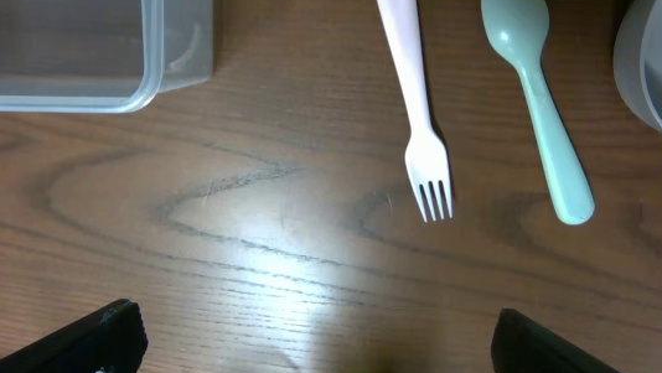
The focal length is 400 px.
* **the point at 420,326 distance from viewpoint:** 291 mm
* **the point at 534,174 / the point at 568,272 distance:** 73 mm
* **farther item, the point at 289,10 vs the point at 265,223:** The point at 265,223
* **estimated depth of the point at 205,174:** 273 mm
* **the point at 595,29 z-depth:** 232 mm
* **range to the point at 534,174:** 256 mm
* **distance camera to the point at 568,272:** 271 mm
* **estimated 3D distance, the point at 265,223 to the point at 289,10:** 139 mm
